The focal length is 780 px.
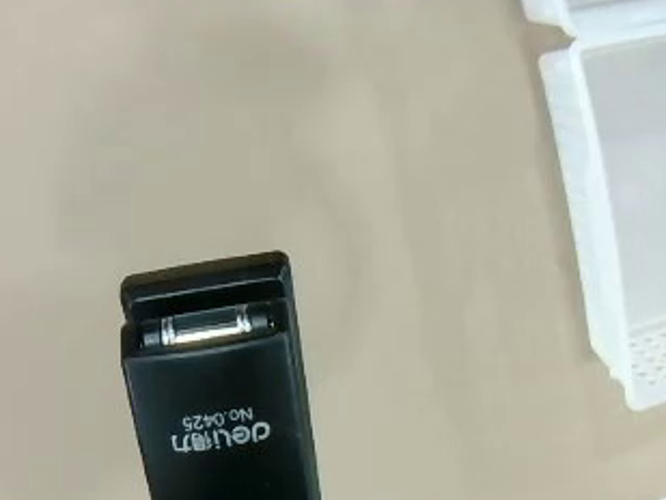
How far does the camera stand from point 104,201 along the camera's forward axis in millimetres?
428

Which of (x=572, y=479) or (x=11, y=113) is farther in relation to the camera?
(x=572, y=479)

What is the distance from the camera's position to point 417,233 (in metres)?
0.48

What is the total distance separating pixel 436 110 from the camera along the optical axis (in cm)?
46.8

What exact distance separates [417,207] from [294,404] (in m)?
0.36

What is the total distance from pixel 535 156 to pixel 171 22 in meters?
0.24

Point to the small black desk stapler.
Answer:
(233, 485)

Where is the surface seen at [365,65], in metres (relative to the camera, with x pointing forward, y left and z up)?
(0.453, -0.021, 0.108)

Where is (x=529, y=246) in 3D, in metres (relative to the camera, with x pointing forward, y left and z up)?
(0.502, -0.128, 0.004)

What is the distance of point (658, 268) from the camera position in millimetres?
529

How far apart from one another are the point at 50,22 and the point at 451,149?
0.804 feet

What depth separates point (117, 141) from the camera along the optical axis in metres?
0.42

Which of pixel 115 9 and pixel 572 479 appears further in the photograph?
pixel 572 479

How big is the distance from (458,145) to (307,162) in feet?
0.31

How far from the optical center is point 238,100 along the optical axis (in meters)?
0.44

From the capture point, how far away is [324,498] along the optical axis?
504mm

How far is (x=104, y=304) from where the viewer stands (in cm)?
43.9
